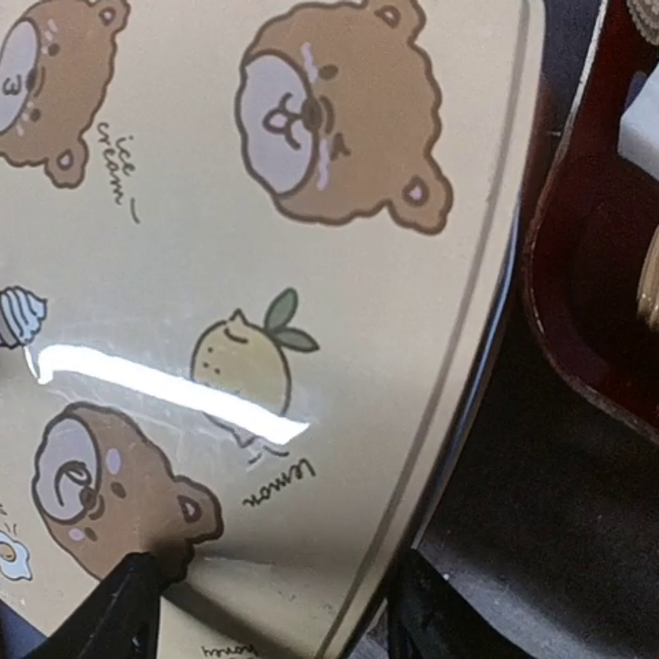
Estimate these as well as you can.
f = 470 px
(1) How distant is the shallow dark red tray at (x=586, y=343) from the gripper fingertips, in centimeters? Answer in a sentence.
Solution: The Euclidean distance from the gripper fingertips to the shallow dark red tray at (x=586, y=343) is 9.2 centimeters.
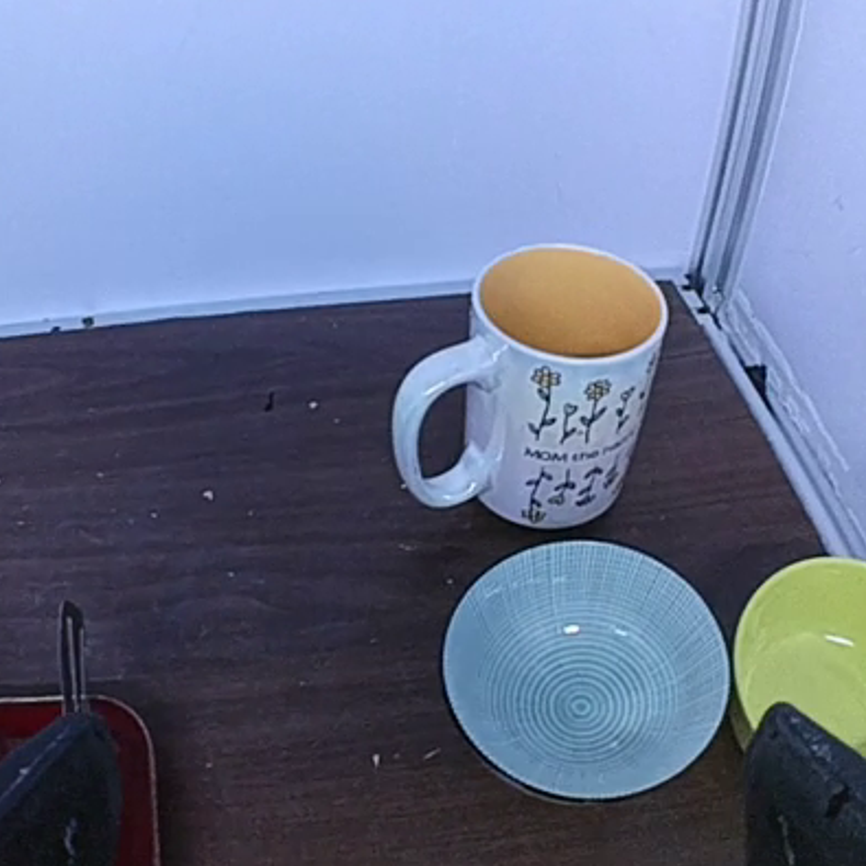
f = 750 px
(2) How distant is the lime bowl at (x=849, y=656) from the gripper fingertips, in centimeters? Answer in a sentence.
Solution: The Euclidean distance from the gripper fingertips to the lime bowl at (x=849, y=656) is 29.6 centimeters.
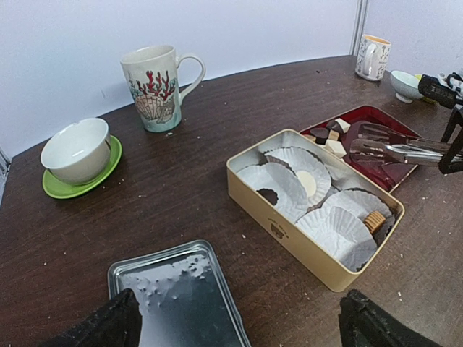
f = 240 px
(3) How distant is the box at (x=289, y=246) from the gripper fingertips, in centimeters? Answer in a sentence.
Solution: The Euclidean distance from the gripper fingertips to the box at (x=289, y=246) is 16.5 centimeters.
